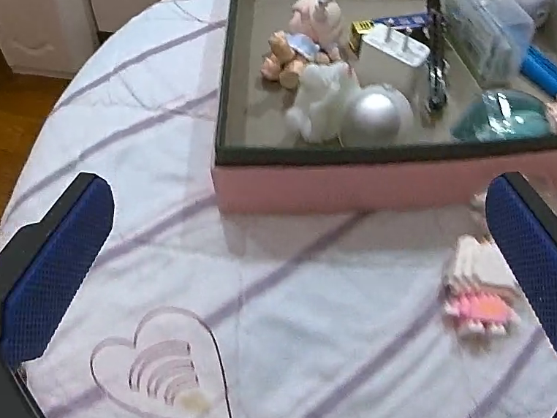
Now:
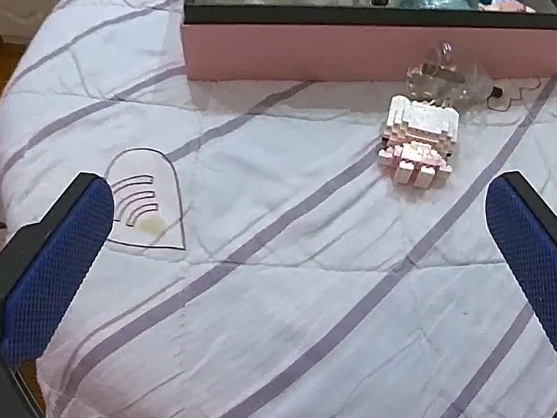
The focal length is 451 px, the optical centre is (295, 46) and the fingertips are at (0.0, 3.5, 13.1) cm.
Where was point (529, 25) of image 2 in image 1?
out of view
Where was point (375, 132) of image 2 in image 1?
[437, 277]
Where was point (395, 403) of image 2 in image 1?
out of view
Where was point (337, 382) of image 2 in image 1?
out of view
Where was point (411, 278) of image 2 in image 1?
out of view
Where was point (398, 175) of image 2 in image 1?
[463, 332]
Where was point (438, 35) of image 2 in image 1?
[509, 163]
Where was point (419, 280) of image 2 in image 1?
out of view
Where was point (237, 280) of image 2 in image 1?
out of view
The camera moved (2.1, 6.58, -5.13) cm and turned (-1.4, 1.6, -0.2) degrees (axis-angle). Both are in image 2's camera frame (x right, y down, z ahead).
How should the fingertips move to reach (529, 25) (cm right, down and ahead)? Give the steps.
Same point in image 1: out of view, so can't triangulate
Depth ≈ 27.5 cm
Right of the camera ≈ 15.8 cm
Down from the camera ≈ -1.4 cm
From the fingertips = (right, down, depth) - fingertips = (15.8, -1.4, 27.5) - (0.0, 3.5, 13.1) = (15.8, -4.9, 14.4) cm
Between the fingers? no
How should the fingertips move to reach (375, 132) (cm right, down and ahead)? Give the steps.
Same point in image 1: (437, 277)
Lens distortion: too large to triangulate
Depth ≈ 26.4 cm
Right of the camera ≈ 4.8 cm
Down from the camera ≈ 5.2 cm
From the fingertips = (right, down, depth) - fingertips = (4.8, 5.2, 26.4) - (0.0, 3.5, 13.1) = (4.8, 1.7, 13.3) cm
Between the fingers? no
